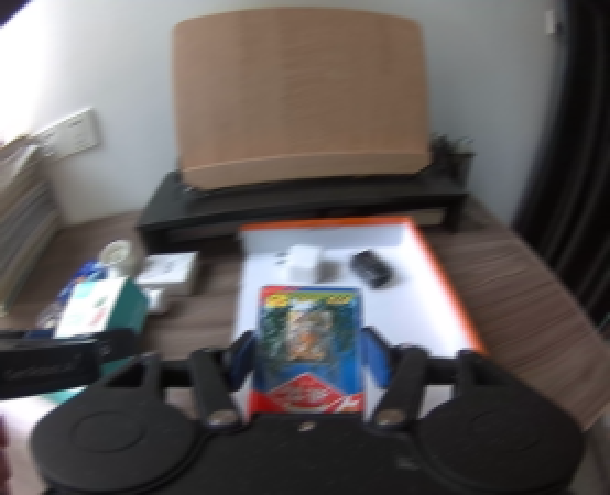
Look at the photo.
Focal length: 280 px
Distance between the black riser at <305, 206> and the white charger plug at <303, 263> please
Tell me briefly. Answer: About 7.7 cm.
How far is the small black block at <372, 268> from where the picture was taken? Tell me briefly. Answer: Roughly 33.2 cm.
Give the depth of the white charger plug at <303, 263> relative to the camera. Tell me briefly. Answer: Around 33.2 cm.
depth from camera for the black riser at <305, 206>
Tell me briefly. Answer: Roughly 35.6 cm from the viewpoint.
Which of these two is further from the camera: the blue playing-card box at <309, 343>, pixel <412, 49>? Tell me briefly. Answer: Probably pixel <412, 49>.
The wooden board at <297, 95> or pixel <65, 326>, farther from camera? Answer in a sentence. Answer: The wooden board at <297, 95> is deeper.
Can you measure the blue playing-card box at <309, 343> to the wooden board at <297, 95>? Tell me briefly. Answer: Just about 35.0 cm.
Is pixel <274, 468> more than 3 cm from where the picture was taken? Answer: Yes.
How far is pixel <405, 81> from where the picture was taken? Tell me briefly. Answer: Maybe 35.1 cm.
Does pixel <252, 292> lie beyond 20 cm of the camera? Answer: Yes.
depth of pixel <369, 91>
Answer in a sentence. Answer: The depth is 35.4 cm.
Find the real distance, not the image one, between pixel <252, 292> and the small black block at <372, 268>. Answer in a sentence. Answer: My estimate is 14.5 cm.
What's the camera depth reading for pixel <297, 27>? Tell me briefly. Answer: 29.8 cm, roughly.
